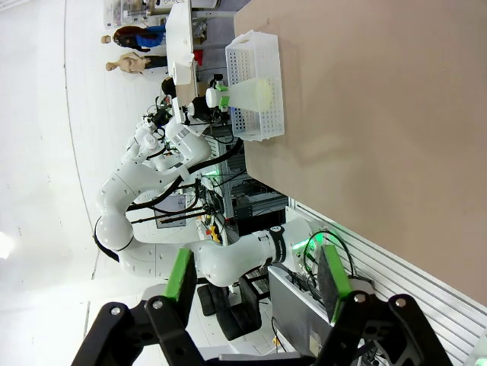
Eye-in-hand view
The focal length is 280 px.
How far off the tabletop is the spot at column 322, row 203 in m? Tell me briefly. It's 0.000 meters up.
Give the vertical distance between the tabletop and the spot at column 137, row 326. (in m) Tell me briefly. It's 0.390 meters up.
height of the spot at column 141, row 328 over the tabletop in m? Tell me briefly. Its height is 0.388 meters.
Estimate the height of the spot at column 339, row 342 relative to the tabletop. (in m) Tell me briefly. It's 0.324 meters up.
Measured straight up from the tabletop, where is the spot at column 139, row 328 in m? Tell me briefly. Its height is 0.389 meters.
